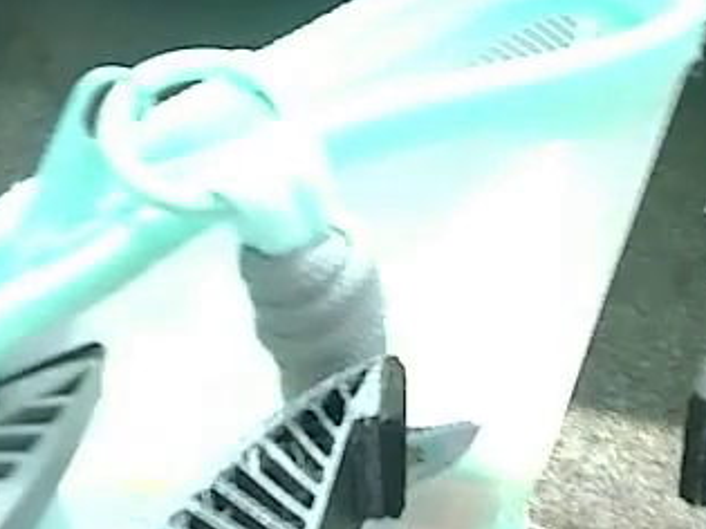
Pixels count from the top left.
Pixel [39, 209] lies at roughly 14 centimetres from the camera.
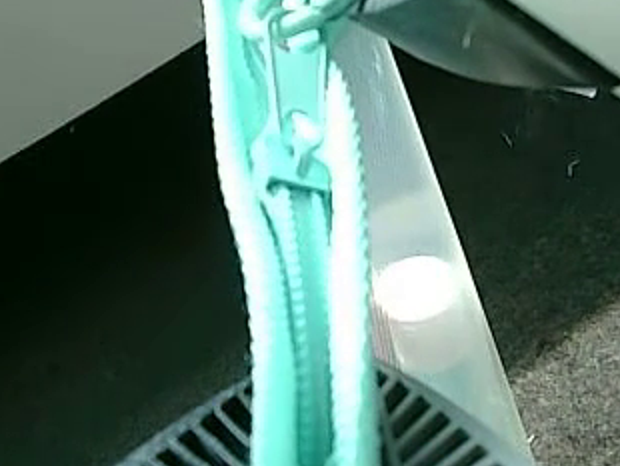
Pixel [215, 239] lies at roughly 42 centimetres from the camera.
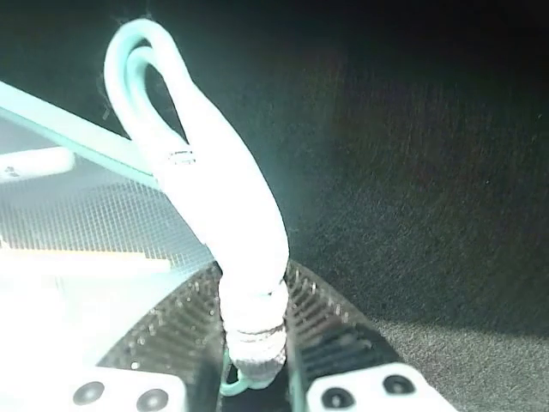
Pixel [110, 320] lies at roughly 18 centimetres from the camera.
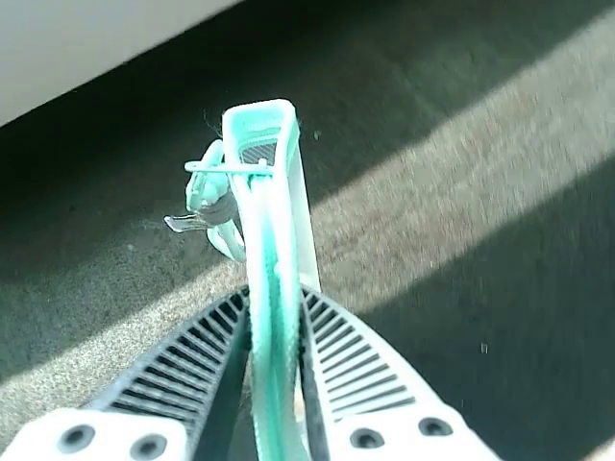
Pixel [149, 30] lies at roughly 43 centimetres from the camera.
